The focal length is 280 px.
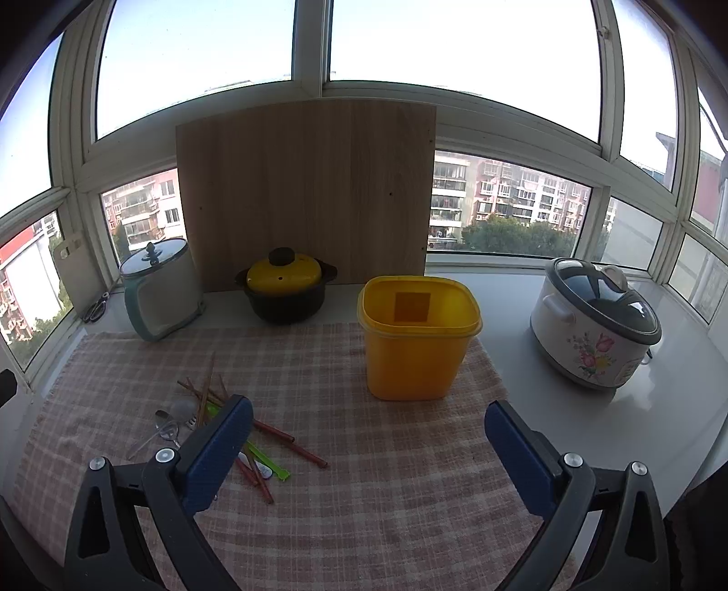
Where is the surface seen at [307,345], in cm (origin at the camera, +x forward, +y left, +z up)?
(47.0, 10.1, -5.0)

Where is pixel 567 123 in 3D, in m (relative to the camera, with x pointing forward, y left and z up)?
(0.515, -0.596, 0.572)

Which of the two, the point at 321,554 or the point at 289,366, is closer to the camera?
the point at 321,554

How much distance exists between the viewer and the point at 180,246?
1.527 ft

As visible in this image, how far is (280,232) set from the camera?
559mm

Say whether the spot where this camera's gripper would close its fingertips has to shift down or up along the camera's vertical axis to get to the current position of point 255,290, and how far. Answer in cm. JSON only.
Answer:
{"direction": "up", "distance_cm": 8.2}

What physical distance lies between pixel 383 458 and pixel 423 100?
688 millimetres

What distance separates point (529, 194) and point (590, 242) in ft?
1.045

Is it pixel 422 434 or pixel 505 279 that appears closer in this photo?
pixel 422 434

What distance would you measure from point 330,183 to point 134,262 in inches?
17.47

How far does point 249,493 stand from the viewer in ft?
0.849

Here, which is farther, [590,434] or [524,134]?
[524,134]

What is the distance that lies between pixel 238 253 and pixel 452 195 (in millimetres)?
543

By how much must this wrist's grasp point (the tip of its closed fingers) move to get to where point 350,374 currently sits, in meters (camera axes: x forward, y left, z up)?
(0.291, 0.025, -0.053)

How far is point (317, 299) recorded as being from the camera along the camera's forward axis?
51.3 centimetres

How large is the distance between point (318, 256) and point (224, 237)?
0.220 m

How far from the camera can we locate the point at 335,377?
414 mm

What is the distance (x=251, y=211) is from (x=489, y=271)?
2.055ft

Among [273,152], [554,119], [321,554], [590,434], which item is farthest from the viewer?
[554,119]

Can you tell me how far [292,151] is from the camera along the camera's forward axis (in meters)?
0.470

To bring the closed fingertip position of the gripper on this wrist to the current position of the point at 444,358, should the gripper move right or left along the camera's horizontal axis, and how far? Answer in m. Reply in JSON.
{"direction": "right", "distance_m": 0.091}

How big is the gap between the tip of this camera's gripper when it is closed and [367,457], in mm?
226

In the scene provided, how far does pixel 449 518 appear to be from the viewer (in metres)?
0.241

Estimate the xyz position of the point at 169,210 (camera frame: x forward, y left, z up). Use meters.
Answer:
(0.576, 0.530, 0.286)

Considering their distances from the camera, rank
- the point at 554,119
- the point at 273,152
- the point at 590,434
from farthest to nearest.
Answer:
the point at 554,119, the point at 273,152, the point at 590,434

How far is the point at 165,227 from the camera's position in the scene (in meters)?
0.601

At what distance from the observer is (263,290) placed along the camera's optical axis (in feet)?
1.535
